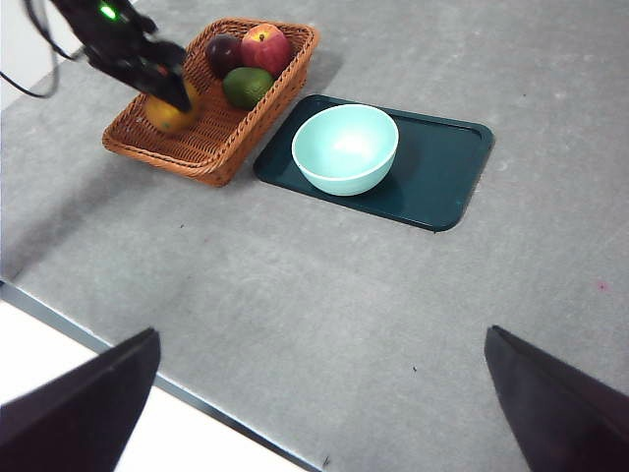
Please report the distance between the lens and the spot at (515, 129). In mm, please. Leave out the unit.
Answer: 536
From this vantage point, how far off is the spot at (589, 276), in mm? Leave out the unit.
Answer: 416
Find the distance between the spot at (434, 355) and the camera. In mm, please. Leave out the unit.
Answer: 399
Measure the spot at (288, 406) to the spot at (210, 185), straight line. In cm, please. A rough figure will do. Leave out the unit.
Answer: 30
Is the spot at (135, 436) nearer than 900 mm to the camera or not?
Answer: Yes
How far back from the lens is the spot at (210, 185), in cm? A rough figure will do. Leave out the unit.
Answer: 56
